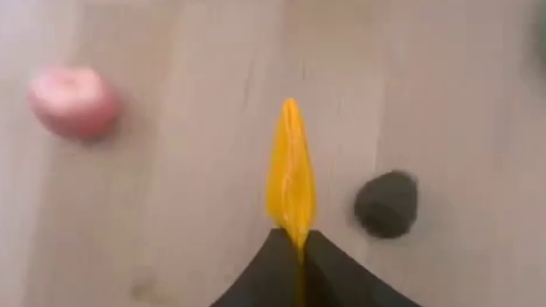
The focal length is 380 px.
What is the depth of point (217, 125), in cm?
15.8
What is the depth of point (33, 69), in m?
0.168
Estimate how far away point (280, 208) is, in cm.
10.3
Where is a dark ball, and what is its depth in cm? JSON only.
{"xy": [386, 200], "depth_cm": 13.4}
